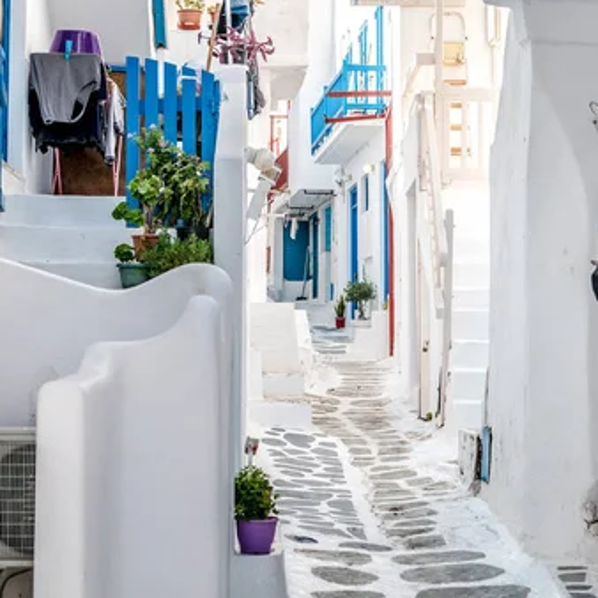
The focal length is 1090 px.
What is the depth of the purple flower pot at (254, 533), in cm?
611.7
